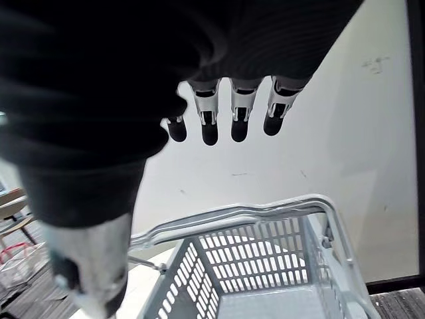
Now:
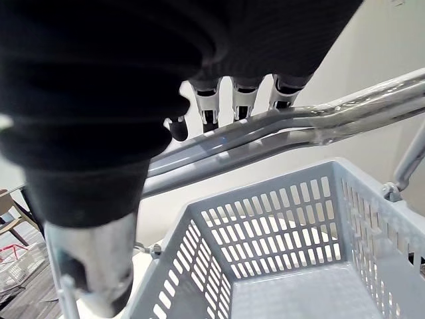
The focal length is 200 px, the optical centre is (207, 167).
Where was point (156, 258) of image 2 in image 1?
[162, 274]
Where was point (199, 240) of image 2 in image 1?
[195, 260]
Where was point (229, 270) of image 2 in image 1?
[218, 286]
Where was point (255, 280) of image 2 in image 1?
[239, 295]
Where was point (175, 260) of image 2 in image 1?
[176, 275]
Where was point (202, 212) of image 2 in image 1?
[200, 237]
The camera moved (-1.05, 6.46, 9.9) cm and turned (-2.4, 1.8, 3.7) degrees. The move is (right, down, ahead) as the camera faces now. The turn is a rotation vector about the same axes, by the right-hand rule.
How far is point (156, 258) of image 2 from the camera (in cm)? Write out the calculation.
In image 1: (162, 274)
Lens distortion: small
With the camera's turn undone = (162, 274) rotated by (2.4, -1.8, -3.7) degrees = (163, 267)
Parallax in y = 267 - 258 = 9 px, too small to triangulate
Depth ~ 24.7 cm
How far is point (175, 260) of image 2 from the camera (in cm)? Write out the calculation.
In image 1: (176, 275)
Lens distortion: small
With the camera's turn undone = (176, 275) rotated by (2.4, -1.8, -3.7) degrees = (177, 267)
Parallax in y = 267 - 260 = 7 px, too small to triangulate
Depth ~ 27.4 cm
